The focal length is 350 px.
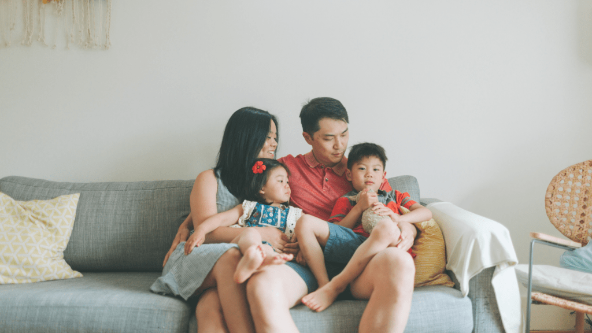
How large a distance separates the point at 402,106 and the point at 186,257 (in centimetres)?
136

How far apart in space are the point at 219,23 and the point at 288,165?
0.89 metres

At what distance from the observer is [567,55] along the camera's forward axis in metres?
1.91

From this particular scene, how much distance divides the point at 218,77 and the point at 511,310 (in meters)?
1.66

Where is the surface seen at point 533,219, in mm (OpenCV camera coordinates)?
(1305, 293, 1940)

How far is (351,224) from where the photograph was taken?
4.45ft

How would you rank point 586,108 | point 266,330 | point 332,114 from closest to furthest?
point 266,330, point 332,114, point 586,108

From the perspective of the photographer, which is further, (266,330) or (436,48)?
(436,48)

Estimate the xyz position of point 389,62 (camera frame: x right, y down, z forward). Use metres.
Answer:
(0.51, -0.57, 1.93)

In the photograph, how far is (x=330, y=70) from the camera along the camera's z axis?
1.93 m

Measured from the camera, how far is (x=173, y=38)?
6.27 ft

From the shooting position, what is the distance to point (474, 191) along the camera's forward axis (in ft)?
6.38

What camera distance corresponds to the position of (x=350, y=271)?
44.7 inches

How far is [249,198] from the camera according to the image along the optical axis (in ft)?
4.86

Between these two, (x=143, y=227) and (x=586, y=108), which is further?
(x=586, y=108)

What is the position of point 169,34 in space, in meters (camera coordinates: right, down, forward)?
(-0.69, -0.71, 1.91)

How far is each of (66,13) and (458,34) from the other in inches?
83.7

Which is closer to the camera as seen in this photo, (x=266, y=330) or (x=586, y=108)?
(x=266, y=330)

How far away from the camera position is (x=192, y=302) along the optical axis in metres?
1.19

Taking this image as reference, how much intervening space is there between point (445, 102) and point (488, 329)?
118 cm

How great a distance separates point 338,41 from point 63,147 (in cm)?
160

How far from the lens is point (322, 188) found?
157 centimetres

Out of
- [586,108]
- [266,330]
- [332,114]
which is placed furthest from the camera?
[586,108]
